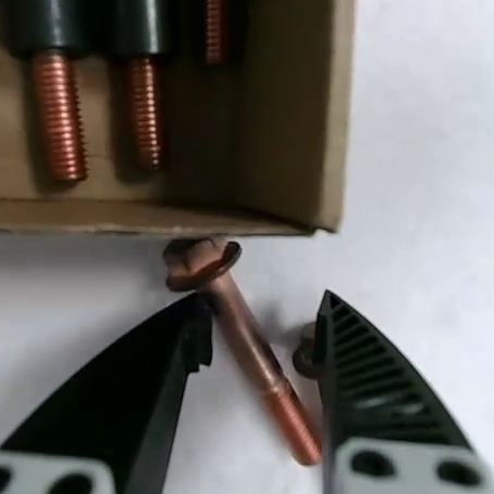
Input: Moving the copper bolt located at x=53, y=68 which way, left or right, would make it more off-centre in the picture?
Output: Left
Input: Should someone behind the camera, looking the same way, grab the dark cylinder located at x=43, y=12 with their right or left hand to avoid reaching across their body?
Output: Left
